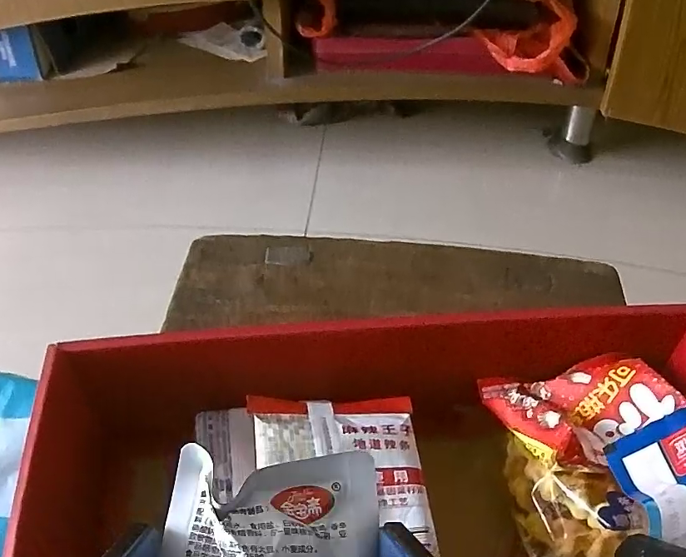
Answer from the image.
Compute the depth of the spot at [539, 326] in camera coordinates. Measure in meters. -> Its depth is about 0.239 meters.
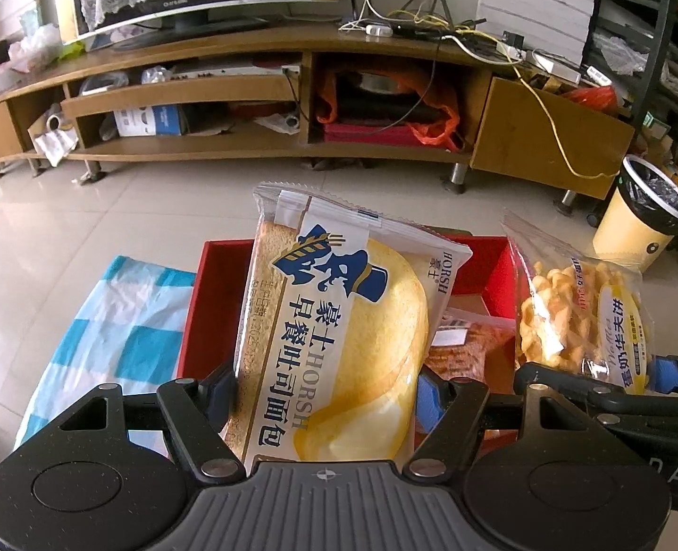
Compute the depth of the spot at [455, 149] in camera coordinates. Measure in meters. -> Its depth is about 0.794 meters.
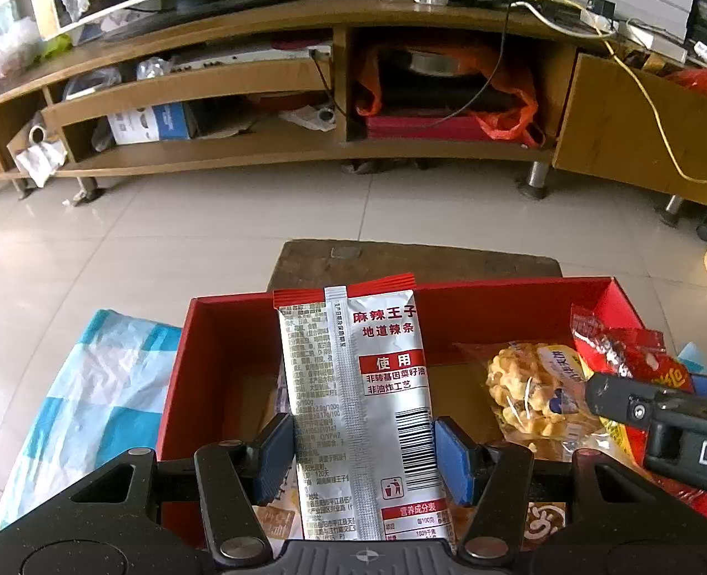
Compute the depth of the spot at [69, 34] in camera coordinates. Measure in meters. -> Its depth is about 0.909 meters.
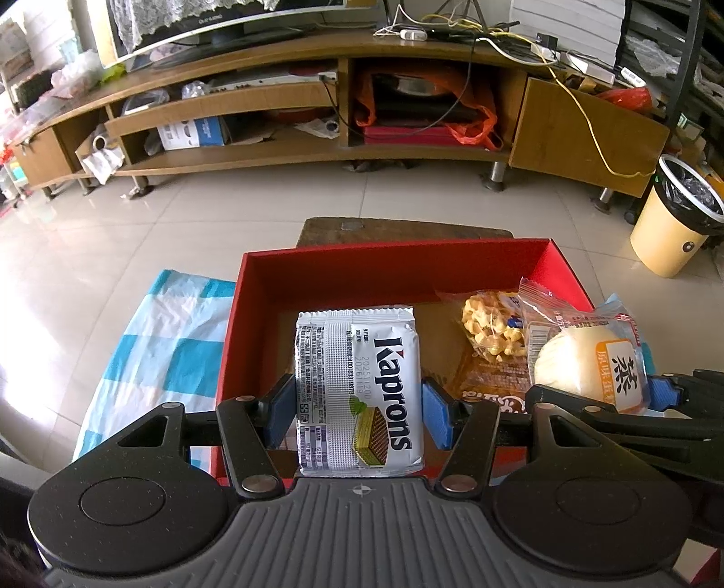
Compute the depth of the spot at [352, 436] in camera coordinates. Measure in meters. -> Its depth is about 0.132 meters.
